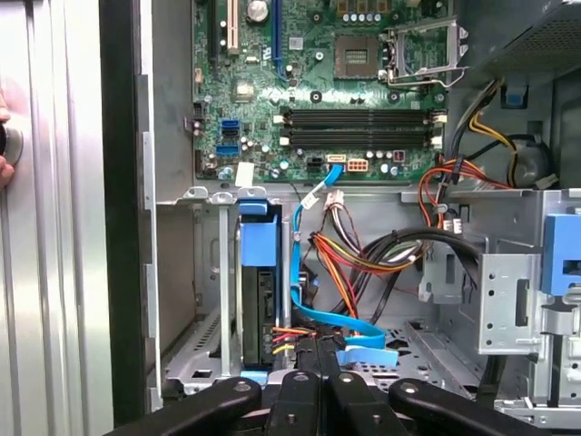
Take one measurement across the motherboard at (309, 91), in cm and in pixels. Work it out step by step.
Real span ≈ 24.4 cm
Edges: (193, 91), (445, 91)
Span in the image = 445 - 193 = 252 px
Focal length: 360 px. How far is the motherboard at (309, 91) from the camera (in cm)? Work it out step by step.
Depth = focal length * real span / span in the image = 360 * 24.4 / 252 = 34.9 cm
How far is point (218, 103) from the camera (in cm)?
35.1
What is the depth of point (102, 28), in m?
0.196
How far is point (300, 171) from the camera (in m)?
0.353
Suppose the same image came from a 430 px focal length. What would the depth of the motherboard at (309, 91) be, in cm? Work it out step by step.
Depth = focal length * real span / span in the image = 430 * 24.4 / 252 = 41.6 cm
